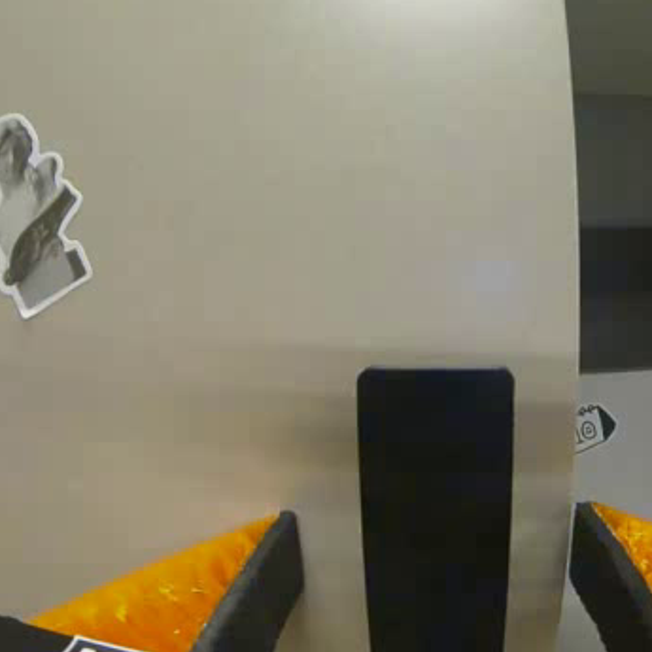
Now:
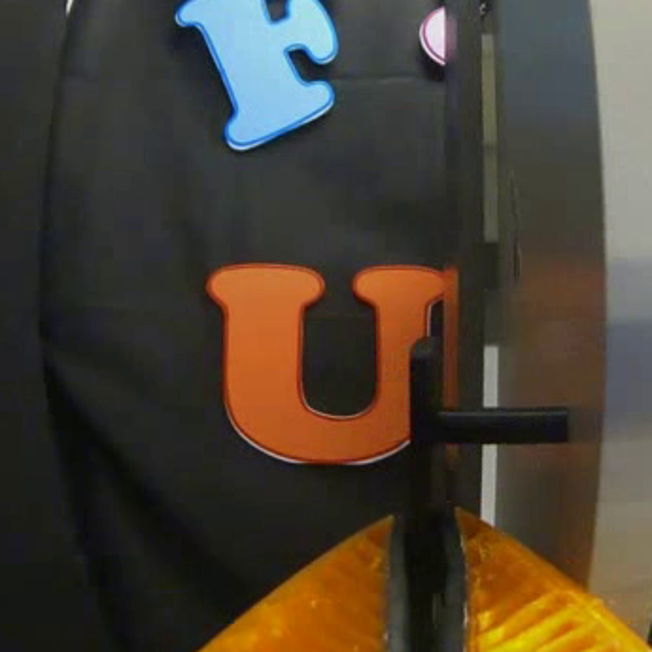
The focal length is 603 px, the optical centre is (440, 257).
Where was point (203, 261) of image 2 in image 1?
out of view
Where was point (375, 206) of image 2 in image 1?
hidden
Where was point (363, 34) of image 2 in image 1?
out of view
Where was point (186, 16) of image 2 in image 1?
out of view
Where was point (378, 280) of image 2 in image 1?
hidden
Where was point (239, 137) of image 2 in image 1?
hidden
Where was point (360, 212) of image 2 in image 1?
hidden
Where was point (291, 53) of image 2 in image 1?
hidden
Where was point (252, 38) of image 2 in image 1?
hidden
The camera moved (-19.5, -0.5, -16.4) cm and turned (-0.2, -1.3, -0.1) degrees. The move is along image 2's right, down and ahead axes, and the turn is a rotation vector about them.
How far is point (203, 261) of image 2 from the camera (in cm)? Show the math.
Same point in image 1: out of view, so can't triangulate
Estimated depth ~ 67.1 cm
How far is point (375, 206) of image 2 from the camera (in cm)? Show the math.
Same point in image 1: hidden, so can't triangulate
Estimated depth ~ 69.6 cm
